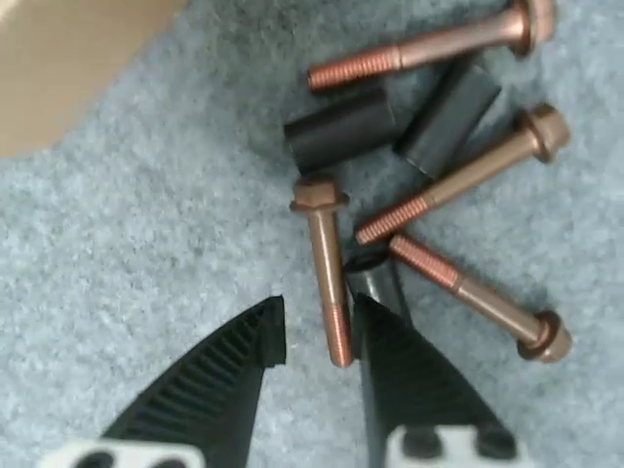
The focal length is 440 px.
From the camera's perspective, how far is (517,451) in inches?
2.91

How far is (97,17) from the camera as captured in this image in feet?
0.35

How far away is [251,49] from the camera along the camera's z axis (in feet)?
0.48

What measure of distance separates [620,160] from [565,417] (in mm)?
107

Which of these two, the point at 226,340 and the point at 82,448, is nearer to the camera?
the point at 82,448

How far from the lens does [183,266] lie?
17.0 cm

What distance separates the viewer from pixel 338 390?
0.18 meters

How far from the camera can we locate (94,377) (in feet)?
0.61

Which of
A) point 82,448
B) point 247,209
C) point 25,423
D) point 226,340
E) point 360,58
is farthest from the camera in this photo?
point 25,423

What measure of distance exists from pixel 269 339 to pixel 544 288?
11.3cm

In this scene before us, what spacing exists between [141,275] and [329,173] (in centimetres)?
8.3

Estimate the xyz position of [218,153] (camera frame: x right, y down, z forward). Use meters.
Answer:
(-0.033, -0.029, 0.158)

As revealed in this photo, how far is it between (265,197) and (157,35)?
0.06 m

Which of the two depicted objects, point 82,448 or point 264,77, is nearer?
point 82,448

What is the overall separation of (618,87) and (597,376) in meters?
0.11

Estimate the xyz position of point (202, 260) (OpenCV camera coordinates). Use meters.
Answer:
(-0.041, 0.010, 0.169)

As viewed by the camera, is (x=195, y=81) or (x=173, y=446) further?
(x=195, y=81)

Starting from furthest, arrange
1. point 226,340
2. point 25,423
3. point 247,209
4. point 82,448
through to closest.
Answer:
point 25,423, point 247,209, point 226,340, point 82,448

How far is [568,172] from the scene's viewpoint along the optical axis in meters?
0.16

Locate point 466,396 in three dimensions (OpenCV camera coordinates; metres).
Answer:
(0.031, 0.032, 0.089)

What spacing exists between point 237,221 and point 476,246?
90 mm

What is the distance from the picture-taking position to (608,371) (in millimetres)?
177

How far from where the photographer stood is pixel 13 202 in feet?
0.54
